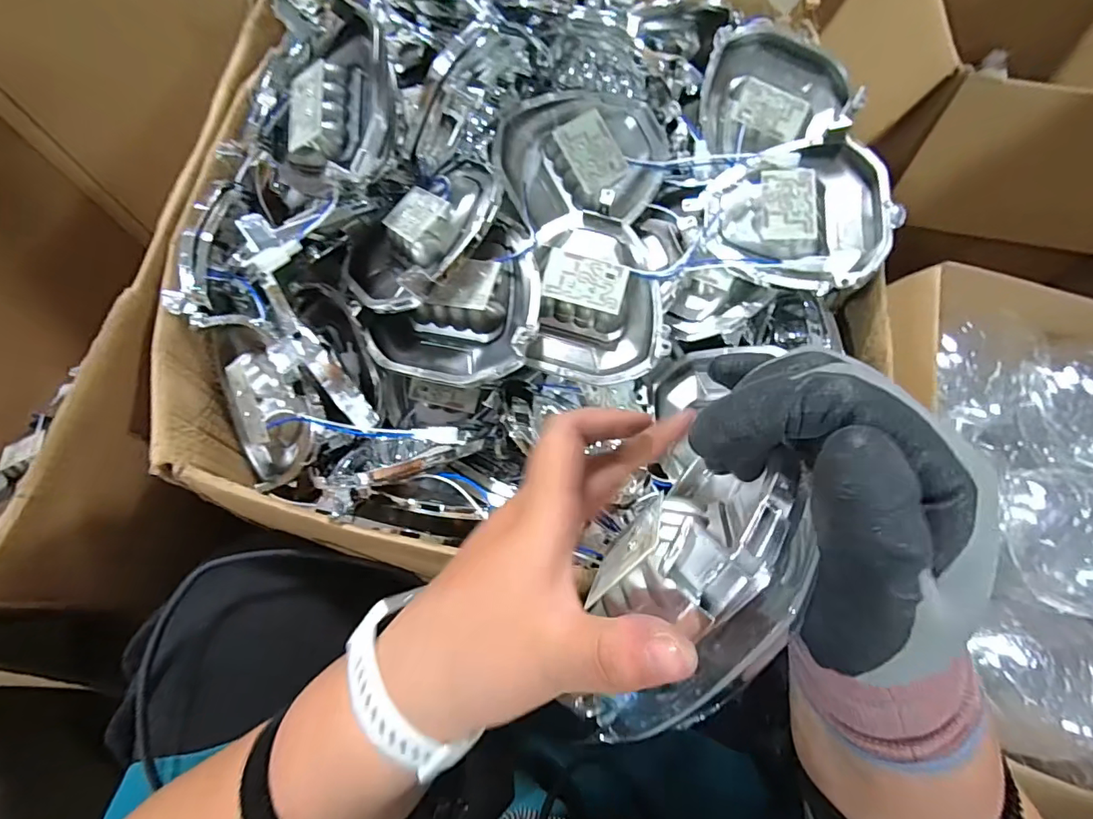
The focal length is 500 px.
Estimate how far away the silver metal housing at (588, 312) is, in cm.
37.8
